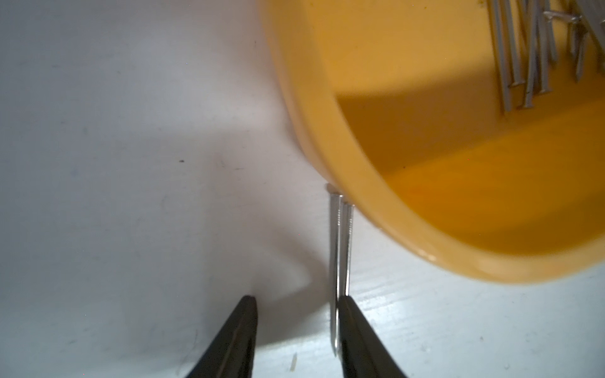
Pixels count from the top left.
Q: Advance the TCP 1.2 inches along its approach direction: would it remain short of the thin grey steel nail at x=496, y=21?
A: Yes
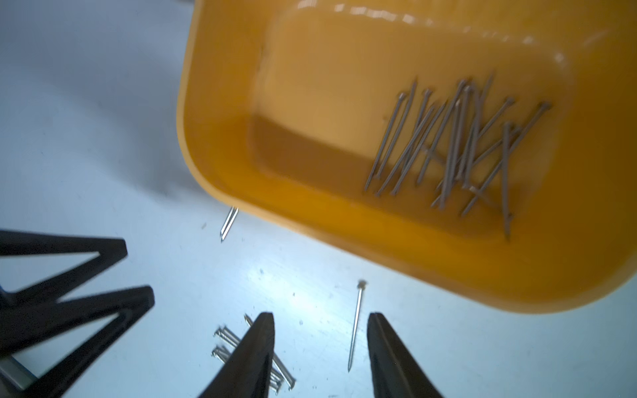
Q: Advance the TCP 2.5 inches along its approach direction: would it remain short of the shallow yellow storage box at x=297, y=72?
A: Yes
